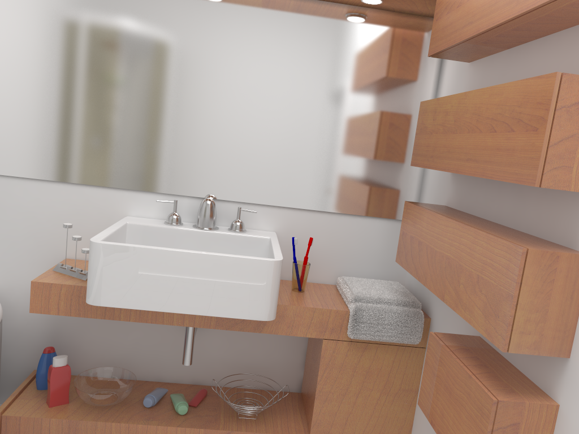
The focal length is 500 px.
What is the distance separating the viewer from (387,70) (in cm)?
217

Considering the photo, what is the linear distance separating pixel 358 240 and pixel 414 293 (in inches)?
13.3

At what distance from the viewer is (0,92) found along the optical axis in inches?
81.2

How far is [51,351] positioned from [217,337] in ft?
2.30

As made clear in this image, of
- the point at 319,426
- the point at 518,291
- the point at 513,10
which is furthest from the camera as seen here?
the point at 319,426

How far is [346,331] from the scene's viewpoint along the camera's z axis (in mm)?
1966

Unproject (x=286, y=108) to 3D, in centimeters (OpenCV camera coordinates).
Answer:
(-1, -47, 216)

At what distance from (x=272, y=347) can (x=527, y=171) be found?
1.53m

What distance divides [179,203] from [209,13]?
2.65ft

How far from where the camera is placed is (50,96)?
6.82 feet

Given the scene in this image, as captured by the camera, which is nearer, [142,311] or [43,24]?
[142,311]

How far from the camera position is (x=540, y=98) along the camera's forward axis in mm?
1105

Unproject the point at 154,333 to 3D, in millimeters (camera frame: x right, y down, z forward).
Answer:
(-613, 530, 2278)

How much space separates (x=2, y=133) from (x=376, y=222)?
1.65 metres

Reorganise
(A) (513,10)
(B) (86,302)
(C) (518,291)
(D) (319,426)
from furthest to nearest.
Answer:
(D) (319,426)
(B) (86,302)
(A) (513,10)
(C) (518,291)

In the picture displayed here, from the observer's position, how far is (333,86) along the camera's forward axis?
7.09 ft

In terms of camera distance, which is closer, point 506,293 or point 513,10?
point 506,293

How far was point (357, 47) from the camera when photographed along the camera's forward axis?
2.14 m

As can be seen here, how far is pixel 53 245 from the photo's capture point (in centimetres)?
218

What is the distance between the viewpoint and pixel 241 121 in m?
2.15

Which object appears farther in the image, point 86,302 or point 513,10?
point 86,302

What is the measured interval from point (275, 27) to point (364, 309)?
1218 millimetres

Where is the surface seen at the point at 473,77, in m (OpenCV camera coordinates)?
(0.68, -0.51, 1.84)
